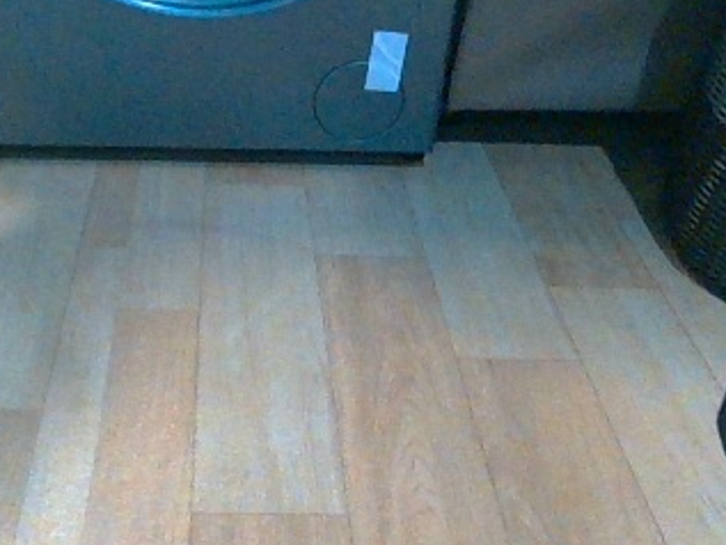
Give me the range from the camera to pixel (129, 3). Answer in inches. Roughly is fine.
Approx. 39 in.

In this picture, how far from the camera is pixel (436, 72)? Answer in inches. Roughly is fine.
Approx. 44 in.

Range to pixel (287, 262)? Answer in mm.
Approx. 1033 mm.

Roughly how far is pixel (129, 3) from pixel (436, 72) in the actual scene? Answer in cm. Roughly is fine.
Approx. 38 cm.

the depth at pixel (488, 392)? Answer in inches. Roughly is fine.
Approx. 36 in.

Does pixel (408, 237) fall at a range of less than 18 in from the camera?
No.

